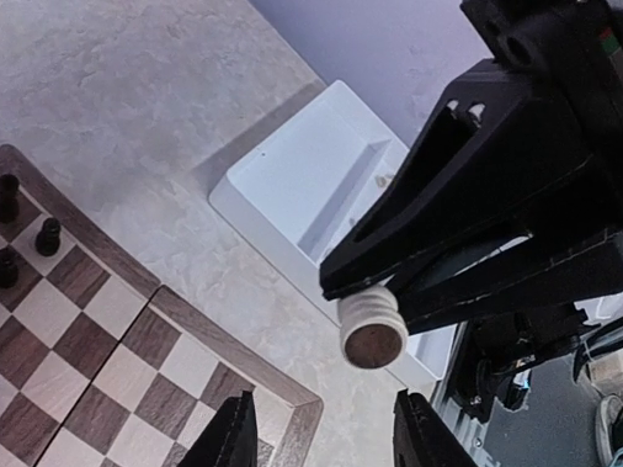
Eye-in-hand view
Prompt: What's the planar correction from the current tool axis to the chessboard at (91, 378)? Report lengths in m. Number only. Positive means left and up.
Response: [+0.126, -0.091]

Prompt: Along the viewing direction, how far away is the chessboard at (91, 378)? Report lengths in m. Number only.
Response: 0.203

